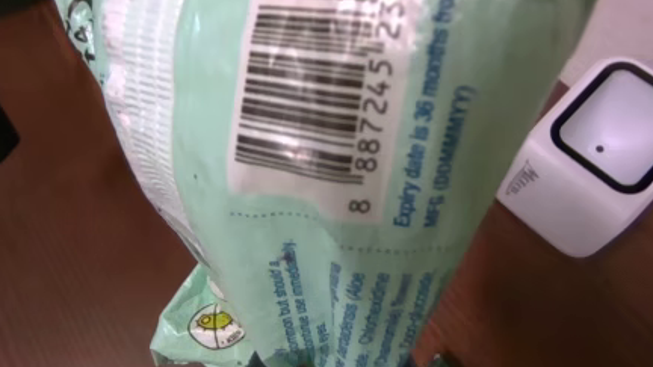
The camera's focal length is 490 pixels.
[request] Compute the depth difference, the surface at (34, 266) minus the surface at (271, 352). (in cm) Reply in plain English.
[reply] How much farther the surface at (34, 266) is than the surface at (271, 352) from the camera: 26.2 centimeters.
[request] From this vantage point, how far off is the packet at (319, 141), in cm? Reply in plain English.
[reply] The depth of the packet at (319, 141) is 5.5 centimeters.
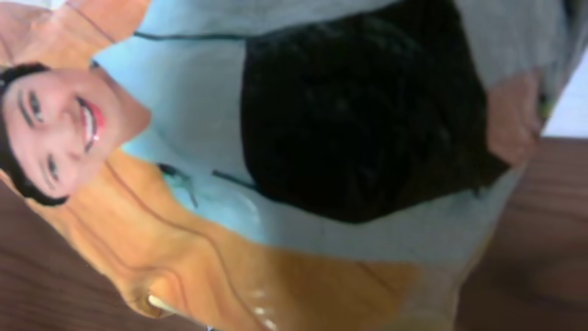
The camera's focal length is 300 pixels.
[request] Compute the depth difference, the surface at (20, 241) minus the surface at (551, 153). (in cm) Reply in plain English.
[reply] How much farther the surface at (20, 241) is than the surface at (551, 153) from the camera: 3.9 centimeters.
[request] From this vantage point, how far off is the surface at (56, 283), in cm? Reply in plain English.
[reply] The depth of the surface at (56, 283) is 24.2 centimeters.
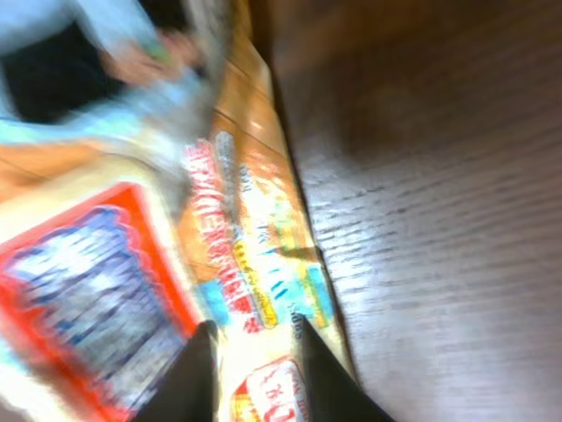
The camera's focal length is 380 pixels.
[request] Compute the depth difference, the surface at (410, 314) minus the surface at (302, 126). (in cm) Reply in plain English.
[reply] How much farther the surface at (410, 314) is than the surface at (302, 126) from the camera: 2.2 centimeters.
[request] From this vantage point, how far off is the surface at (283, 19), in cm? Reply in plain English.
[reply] The depth of the surface at (283, 19) is 10.5 centimeters.
